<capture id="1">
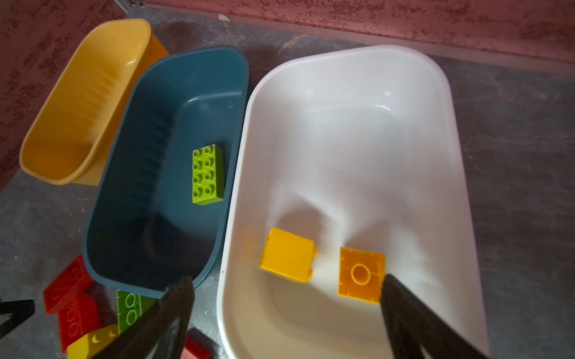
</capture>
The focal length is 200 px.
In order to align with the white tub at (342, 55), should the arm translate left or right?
Right
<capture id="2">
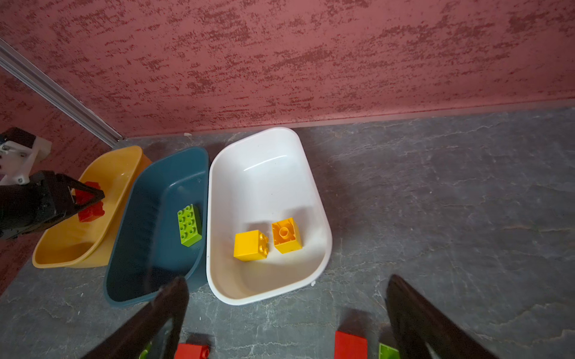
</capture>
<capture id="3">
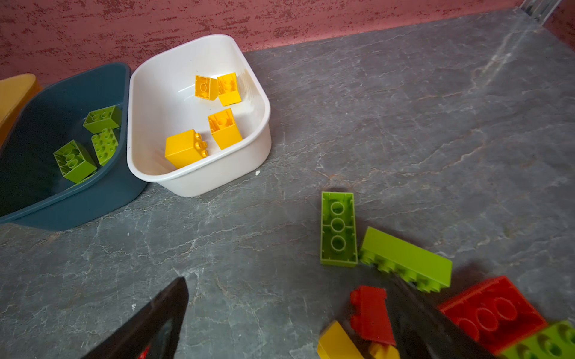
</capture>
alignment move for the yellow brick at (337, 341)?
3.9 cm right and 7.5 cm down
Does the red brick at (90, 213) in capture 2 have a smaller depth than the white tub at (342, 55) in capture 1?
No
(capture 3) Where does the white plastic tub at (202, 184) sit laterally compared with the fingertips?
9.0 cm left
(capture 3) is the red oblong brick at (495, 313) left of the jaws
No
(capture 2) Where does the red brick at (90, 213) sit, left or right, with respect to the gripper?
Left
